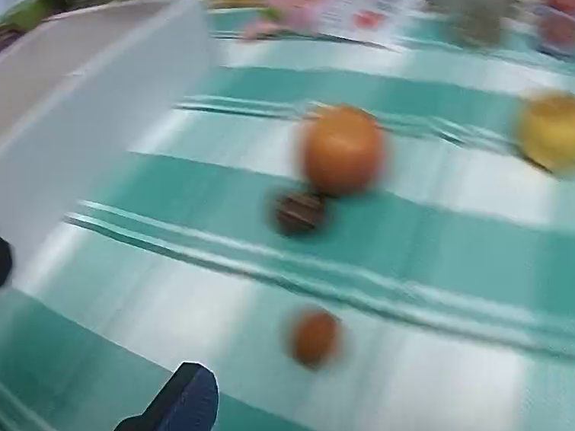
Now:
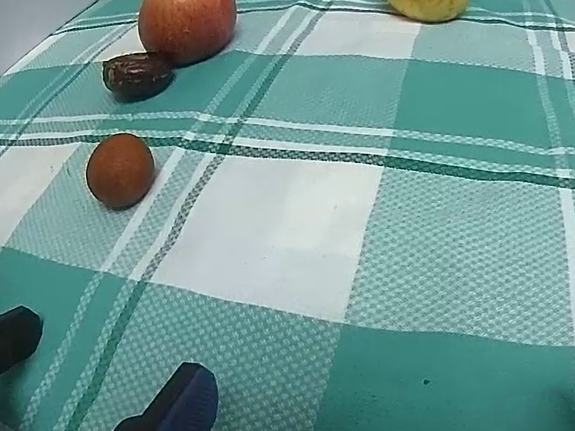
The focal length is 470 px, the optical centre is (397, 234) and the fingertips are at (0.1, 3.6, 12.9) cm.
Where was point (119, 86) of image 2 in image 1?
[286, 225]
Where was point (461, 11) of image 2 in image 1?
out of view
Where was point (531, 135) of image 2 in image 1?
out of view
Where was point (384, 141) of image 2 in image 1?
[525, 323]
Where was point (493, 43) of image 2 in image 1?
out of view
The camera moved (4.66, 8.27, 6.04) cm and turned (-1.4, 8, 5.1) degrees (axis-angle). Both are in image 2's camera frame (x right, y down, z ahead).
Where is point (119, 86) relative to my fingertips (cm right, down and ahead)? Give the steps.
In image 1: (286, 225)
Lens distortion: too large to triangulate
Depth ≈ 22.9 cm
Right of the camera ≈ -16.2 cm
Down from the camera ≈ -8.7 cm
Offset = (right, down, depth) - fingertips = (-16.2, -8.7, 22.9) - (0.1, 3.6, 12.9) = (-16.3, -12.3, 10.0) cm
If I closed now, would that point be between the fingertips? no
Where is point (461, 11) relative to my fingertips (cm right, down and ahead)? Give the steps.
In image 1: out of view, so can't triangulate
Depth ≈ 30.4 cm
Right of the camera ≈ 4.5 cm
Down from the camera ≈ -15.8 cm
Offset = (right, down, depth) - fingertips = (4.5, -15.8, 30.4) - (0.1, 3.6, 12.9) = (4.4, -19.4, 17.5) cm
If I closed now, would that point be between the fingertips? no
